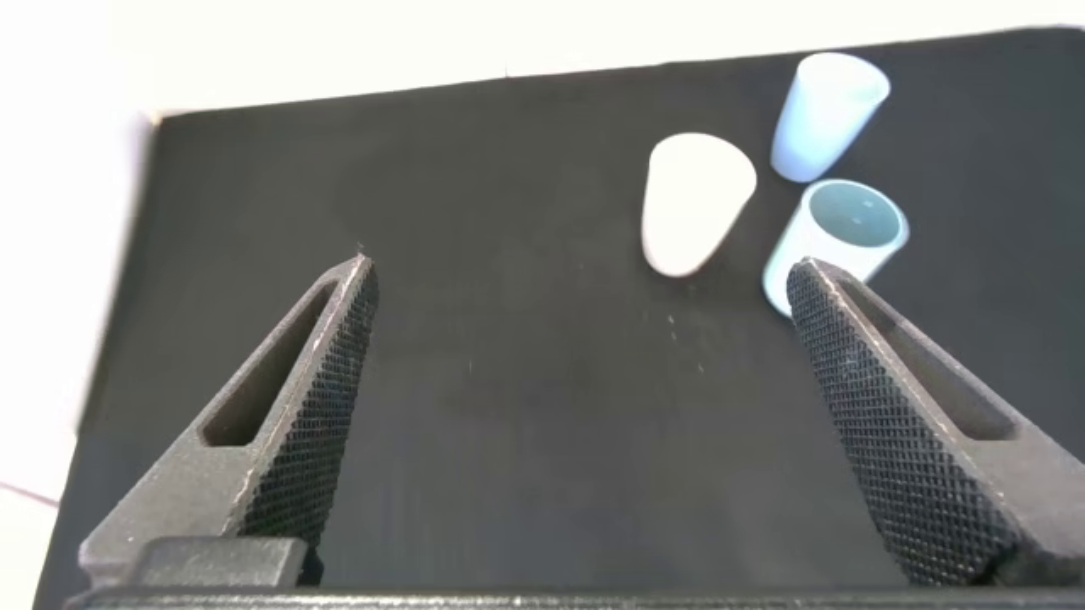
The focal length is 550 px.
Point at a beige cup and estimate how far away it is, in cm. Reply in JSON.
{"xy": [695, 202], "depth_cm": 40.6}
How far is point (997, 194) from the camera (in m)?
0.541
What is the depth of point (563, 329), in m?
0.440
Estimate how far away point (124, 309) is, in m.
0.447
